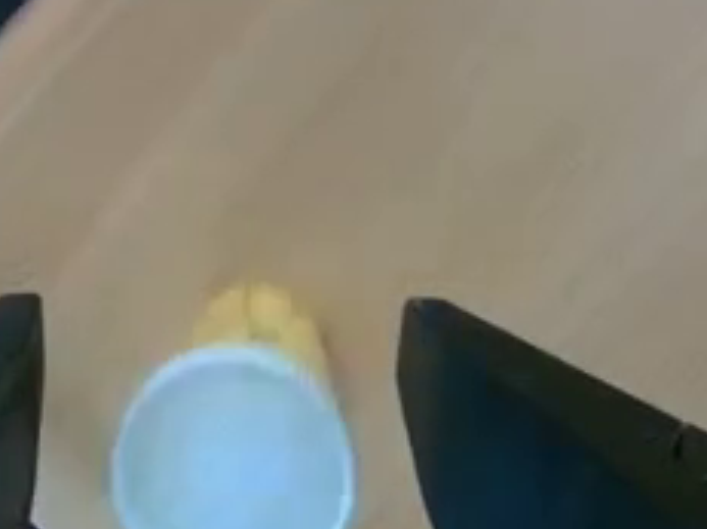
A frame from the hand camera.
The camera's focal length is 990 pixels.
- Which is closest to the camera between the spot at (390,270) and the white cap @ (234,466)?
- the white cap @ (234,466)
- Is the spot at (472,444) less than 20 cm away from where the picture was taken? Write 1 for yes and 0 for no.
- 1
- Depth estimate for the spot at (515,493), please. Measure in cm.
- 8.8 cm
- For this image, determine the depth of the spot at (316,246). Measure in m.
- 0.169 m
